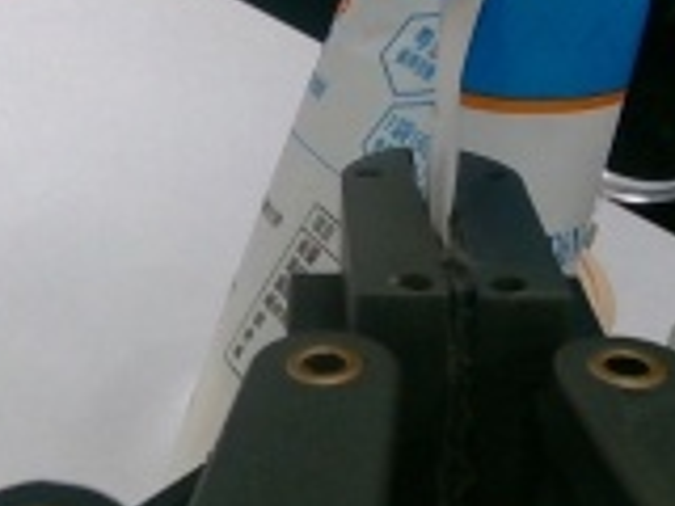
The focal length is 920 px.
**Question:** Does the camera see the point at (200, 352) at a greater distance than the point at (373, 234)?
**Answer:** Yes

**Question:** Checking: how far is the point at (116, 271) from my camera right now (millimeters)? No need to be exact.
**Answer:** It's 365 millimeters away.

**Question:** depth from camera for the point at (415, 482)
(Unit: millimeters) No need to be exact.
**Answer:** Depth: 90 millimeters.

